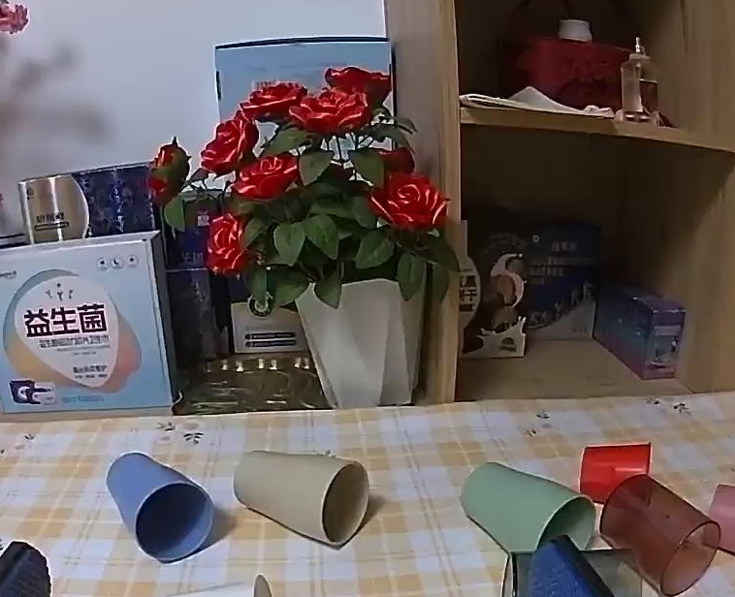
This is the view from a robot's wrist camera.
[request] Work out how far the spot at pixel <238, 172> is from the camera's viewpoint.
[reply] Close to 60.9 cm.
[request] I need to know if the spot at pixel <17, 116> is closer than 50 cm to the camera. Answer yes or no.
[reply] No
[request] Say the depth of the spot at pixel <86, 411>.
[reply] Maybe 75.6 cm.
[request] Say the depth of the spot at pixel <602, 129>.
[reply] Maybe 63.8 cm.
